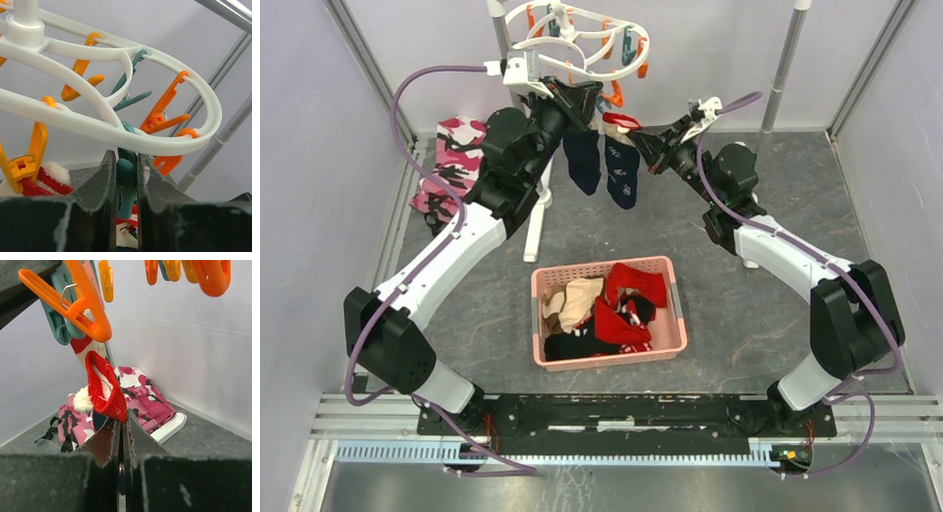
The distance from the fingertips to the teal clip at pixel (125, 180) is 3 centimetres.
